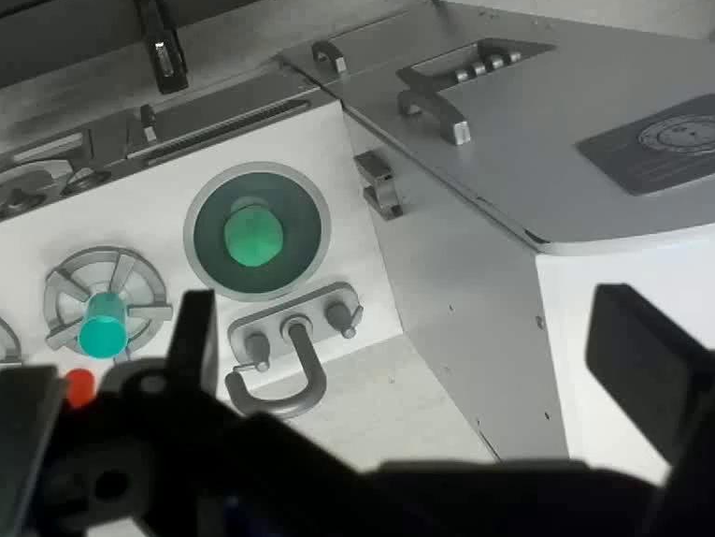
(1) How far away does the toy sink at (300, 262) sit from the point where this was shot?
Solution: 30.1in.
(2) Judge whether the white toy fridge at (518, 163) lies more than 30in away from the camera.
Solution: No.
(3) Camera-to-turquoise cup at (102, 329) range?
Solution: 25.5in.
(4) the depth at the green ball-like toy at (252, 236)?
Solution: 29.3in.
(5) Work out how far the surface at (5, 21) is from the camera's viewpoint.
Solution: 14.9in.
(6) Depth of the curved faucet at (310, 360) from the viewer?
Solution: 27.8in.
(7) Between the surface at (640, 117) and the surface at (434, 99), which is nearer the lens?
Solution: The surface at (640, 117).
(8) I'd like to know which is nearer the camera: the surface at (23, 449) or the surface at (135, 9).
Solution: The surface at (23, 449).
